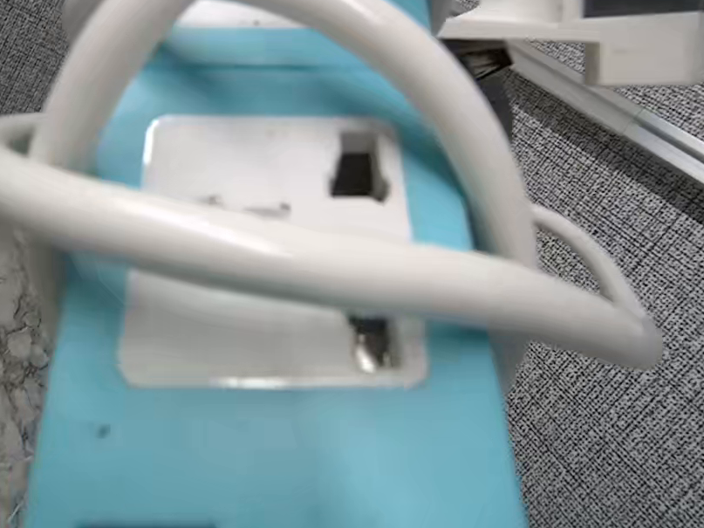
Order the point at (684, 110) and the point at (699, 21) by distance to the camera: which is closest?

the point at (699, 21)

Say whether the point at (393, 65) is located less than 30 mm from the camera that shot this.

nope

Depth comparison between the point at (662, 232) and the point at (153, 10): which is farther?

the point at (662, 232)

What's the distance from my viewpoint to the point at (493, 128)?

71 mm

